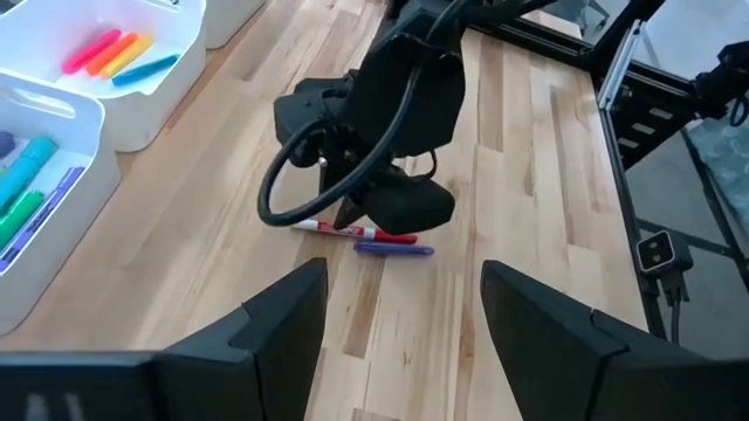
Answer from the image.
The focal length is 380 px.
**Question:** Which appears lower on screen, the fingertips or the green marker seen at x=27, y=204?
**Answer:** the fingertips

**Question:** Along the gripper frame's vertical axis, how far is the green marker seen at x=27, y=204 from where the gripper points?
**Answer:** down: 0.05 m

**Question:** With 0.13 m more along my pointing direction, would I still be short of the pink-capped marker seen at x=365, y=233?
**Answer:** yes

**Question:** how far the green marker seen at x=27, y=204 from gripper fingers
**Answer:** 0.37 m

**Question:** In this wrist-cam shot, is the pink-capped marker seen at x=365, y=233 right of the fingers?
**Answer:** no

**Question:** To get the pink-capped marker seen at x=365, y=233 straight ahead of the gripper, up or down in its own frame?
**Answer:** down

